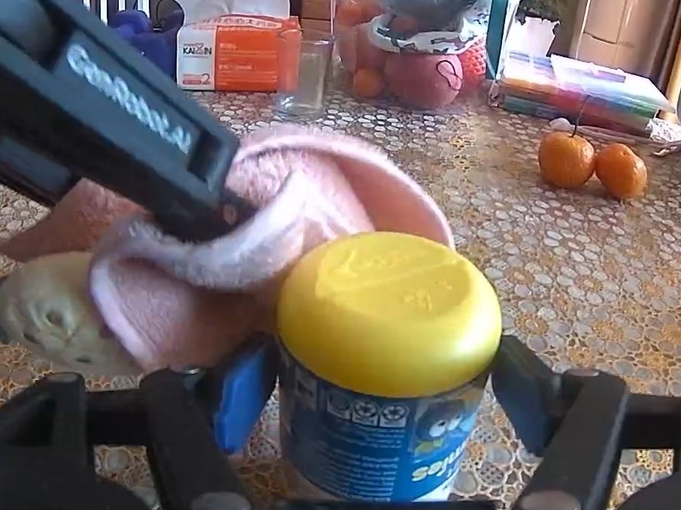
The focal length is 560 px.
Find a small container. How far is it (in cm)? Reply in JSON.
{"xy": [388, 324], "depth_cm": 10.7}
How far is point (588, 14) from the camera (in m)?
1.66
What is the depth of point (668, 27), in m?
1.47
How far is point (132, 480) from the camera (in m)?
0.19
